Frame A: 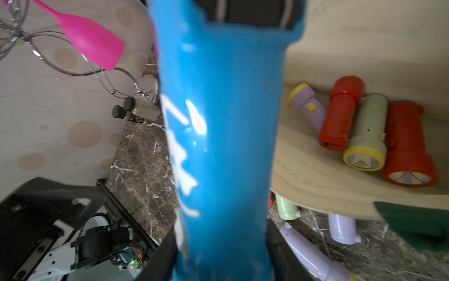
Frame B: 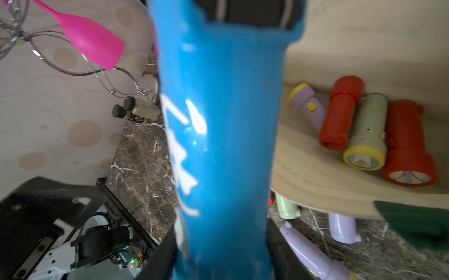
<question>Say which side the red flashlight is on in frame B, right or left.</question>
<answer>right</answer>
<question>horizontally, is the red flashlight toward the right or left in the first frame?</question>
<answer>right</answer>
